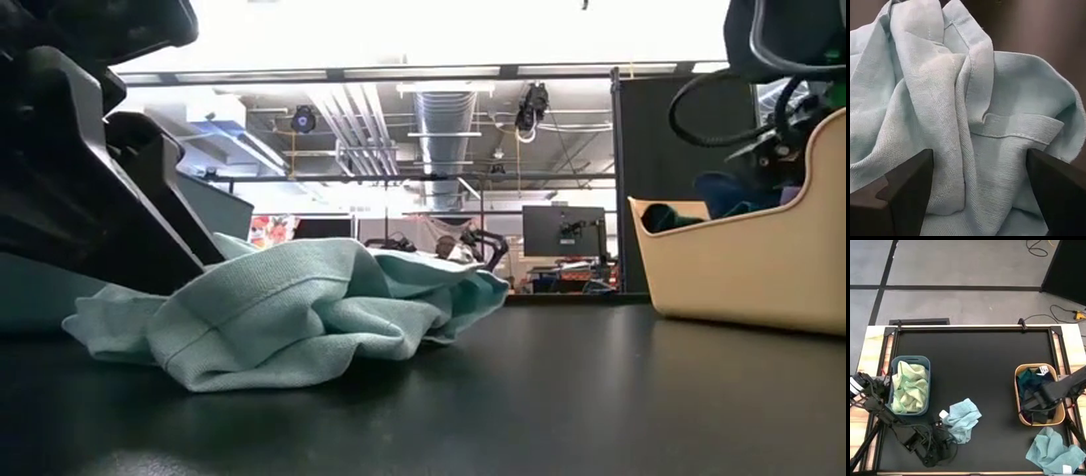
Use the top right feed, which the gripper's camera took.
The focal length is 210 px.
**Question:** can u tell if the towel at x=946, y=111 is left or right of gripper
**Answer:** left

